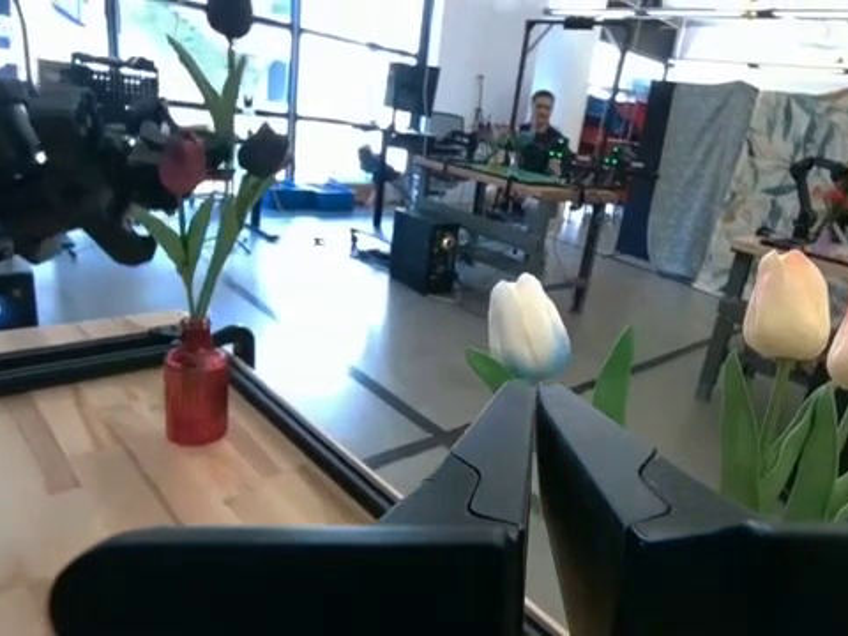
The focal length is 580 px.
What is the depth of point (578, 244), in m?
4.03
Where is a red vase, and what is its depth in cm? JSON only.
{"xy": [198, 380], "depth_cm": 56.4}
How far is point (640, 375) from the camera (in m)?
3.05
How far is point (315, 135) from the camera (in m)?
5.08
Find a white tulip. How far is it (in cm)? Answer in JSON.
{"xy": [529, 327], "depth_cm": 22.4}
